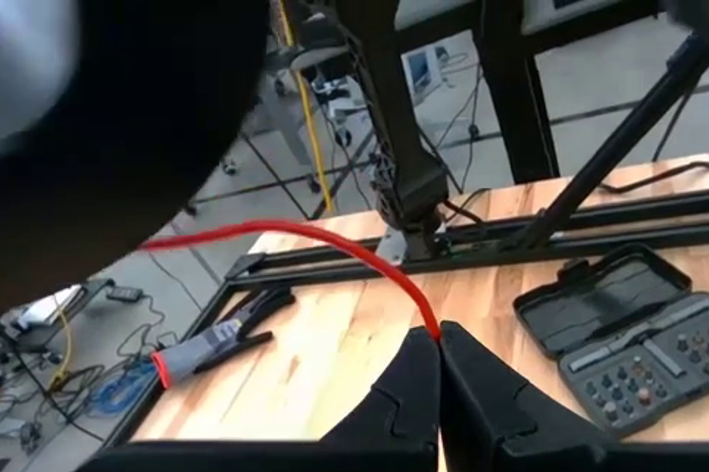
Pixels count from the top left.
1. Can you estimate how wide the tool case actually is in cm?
15.7
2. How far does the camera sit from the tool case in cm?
42.3
